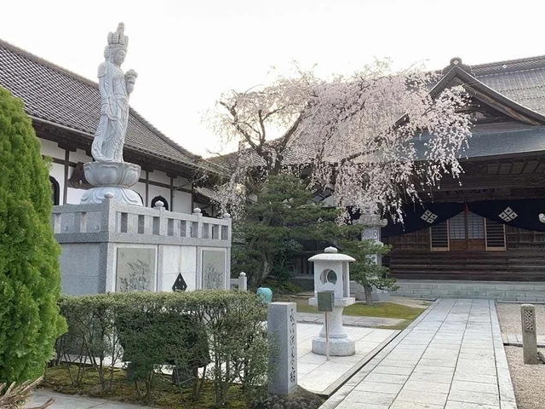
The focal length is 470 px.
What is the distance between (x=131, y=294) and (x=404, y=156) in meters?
12.6

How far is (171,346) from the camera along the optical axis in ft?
15.0

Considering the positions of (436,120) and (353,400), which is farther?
(436,120)

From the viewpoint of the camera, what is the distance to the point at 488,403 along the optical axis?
5.03 m

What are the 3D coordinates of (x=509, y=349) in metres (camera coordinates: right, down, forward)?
(3.99, 2.45, 8.16)

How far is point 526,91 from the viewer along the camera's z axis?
68.9 ft

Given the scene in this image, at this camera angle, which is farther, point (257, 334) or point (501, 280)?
point (501, 280)

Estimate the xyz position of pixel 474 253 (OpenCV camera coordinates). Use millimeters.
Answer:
(7524, 1827, 17956)

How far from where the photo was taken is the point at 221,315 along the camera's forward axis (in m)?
4.62

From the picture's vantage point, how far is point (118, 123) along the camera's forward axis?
310 inches

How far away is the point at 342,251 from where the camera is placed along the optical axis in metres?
13.7

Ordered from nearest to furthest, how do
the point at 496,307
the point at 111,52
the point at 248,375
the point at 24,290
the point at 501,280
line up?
the point at 24,290, the point at 248,375, the point at 111,52, the point at 496,307, the point at 501,280

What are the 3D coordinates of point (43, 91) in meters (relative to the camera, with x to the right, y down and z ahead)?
(-6.88, -3.40, 13.78)

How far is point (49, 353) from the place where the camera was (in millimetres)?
3269

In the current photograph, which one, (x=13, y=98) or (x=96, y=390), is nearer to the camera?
(x=13, y=98)

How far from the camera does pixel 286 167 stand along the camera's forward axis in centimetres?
1643

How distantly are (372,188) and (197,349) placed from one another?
11482mm

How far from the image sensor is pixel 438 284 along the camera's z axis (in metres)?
17.3

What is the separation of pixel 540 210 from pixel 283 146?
923 cm

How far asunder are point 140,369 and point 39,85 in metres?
12.3

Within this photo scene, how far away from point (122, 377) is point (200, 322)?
63.1 inches

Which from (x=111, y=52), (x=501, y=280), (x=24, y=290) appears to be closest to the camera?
(x=24, y=290)

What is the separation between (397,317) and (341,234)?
2884 millimetres
